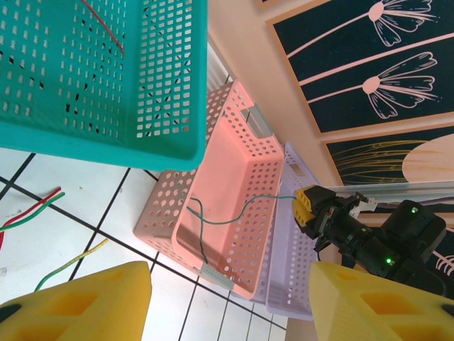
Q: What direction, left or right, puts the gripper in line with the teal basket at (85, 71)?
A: left
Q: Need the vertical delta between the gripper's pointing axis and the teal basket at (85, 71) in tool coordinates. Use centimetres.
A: up 3.3 cm
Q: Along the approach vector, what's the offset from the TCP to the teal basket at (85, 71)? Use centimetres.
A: 27.2 cm
